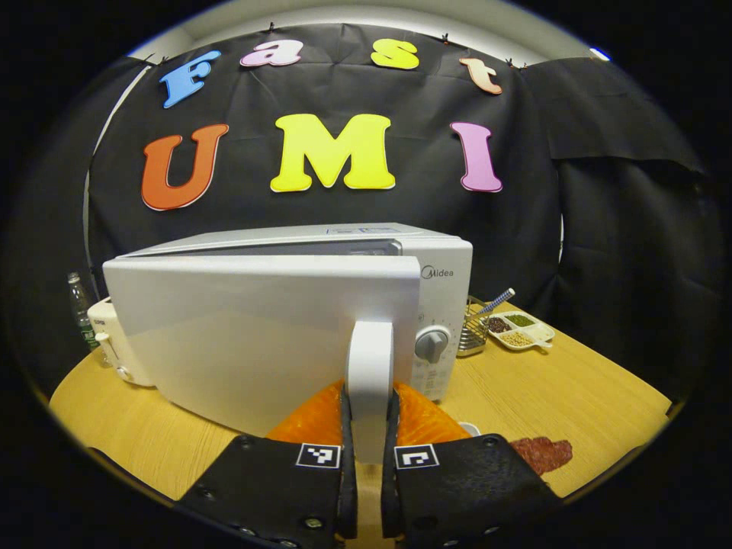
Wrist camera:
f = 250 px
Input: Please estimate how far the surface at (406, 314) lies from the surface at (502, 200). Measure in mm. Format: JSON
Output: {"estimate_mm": 763}
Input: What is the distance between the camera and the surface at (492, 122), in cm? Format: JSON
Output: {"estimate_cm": 61.7}
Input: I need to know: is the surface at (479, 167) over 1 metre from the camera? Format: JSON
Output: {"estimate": false}
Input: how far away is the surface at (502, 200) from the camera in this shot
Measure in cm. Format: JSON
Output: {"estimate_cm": 67.5}
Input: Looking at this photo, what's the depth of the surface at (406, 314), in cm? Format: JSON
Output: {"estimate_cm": 11.7}
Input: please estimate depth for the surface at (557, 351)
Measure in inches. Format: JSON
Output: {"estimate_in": 13.6}
